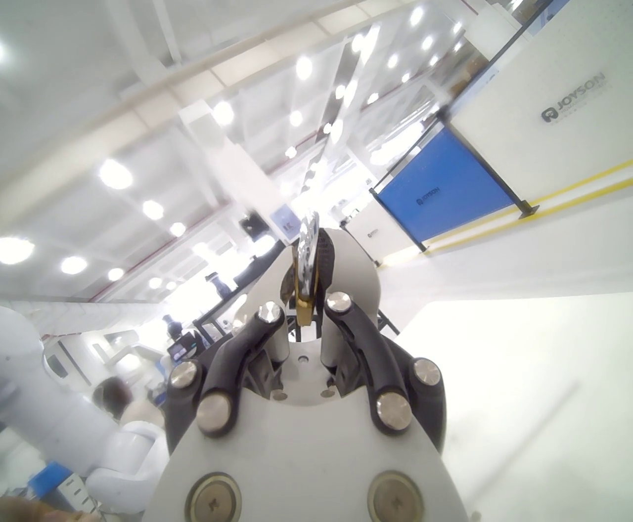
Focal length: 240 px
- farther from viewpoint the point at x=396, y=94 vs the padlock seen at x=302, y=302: The point at x=396, y=94.
